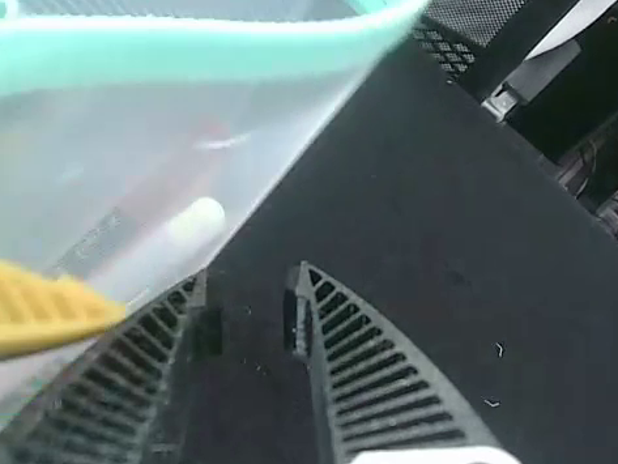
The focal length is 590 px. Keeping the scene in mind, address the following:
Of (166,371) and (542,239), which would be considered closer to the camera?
(166,371)

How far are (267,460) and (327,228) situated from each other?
0.423 ft

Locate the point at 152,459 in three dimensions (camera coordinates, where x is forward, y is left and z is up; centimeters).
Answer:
(9.1, 2.4, -3.5)

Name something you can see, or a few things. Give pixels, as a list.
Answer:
- pouch (116, 126)
- white stick (174, 234)

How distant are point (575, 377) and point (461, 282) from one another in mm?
83

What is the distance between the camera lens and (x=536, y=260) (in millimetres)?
384

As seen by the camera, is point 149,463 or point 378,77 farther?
point 378,77

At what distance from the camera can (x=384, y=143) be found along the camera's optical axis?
384mm

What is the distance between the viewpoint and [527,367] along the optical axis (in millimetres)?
341

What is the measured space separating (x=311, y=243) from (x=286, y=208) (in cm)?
2.5

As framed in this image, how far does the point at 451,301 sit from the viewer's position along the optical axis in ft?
1.128

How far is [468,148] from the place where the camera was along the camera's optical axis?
1.349ft

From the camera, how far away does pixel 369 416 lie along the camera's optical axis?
91mm

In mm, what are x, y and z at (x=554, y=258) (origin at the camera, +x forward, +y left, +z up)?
(391, -159, -17)

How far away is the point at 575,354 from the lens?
359mm

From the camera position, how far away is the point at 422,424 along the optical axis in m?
0.090

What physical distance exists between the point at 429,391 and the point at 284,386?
0.650 feet

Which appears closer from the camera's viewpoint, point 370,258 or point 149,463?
point 149,463
